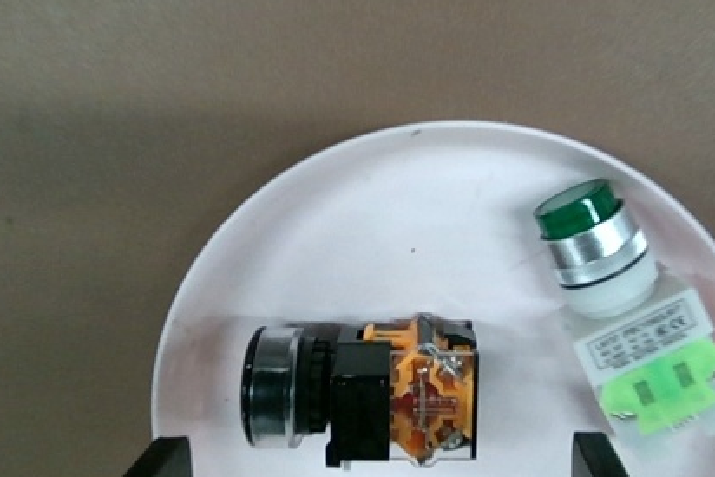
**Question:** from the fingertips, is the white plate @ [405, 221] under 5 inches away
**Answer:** Yes

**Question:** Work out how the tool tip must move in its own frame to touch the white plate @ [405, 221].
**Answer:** 0.1 inches to the right, then 2.0 inches up, then 1.9 inches forward

